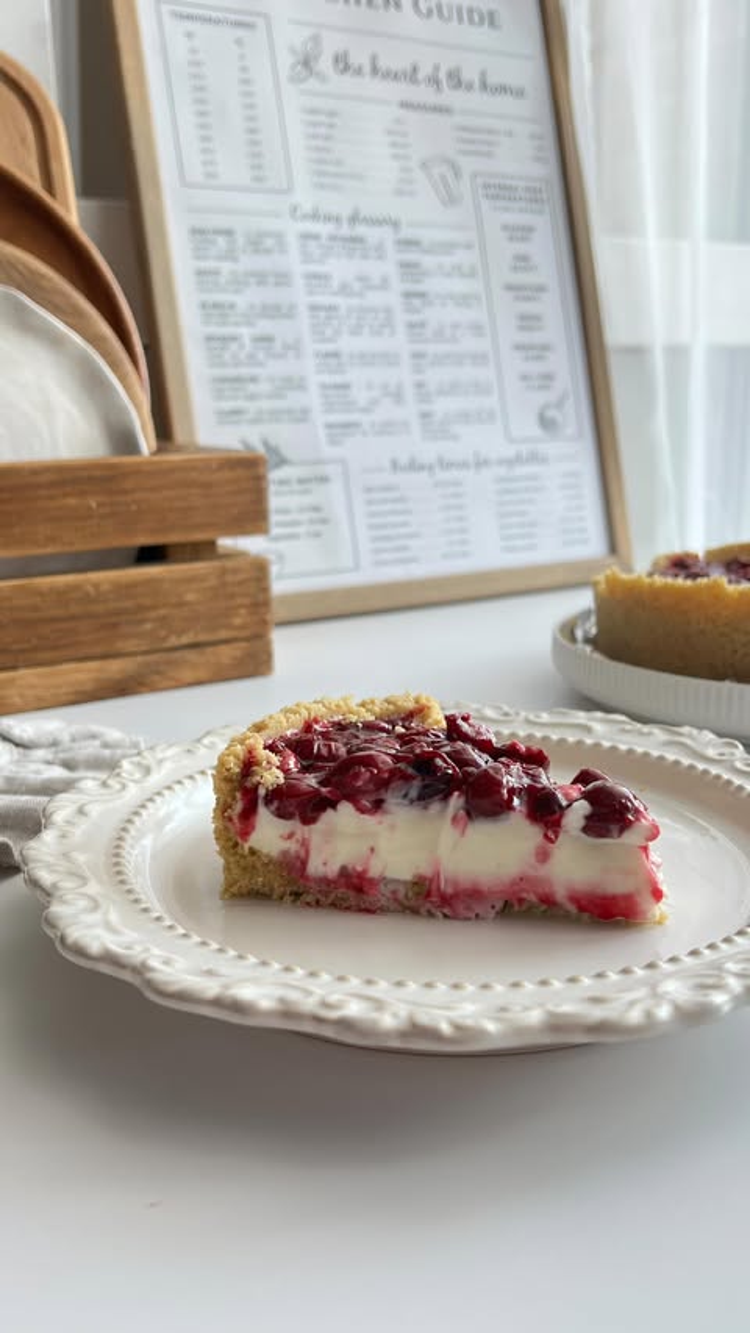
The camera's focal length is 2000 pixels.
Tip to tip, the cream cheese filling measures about 10.4cm.
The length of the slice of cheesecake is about 11.5cm.
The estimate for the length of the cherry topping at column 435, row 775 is 10.2cm.
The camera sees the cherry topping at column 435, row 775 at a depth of 51.9cm.
